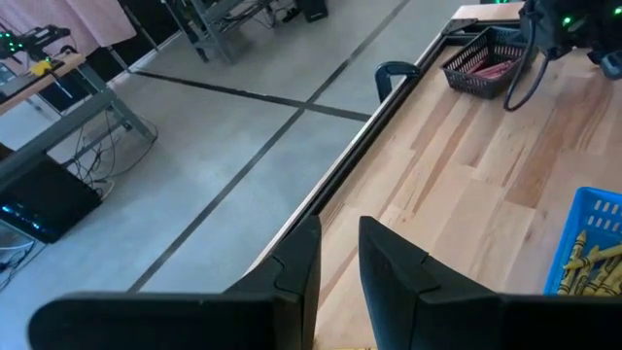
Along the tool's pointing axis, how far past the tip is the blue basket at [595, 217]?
22.4 centimetres

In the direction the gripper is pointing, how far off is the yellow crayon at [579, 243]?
21.4 centimetres

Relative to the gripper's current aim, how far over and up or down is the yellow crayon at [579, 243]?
right: 29.4 centimetres and down: 13.7 centimetres

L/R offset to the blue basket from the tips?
right: 31.2 centimetres

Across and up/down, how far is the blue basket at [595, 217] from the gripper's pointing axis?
right: 31.2 centimetres and down: 10.9 centimetres

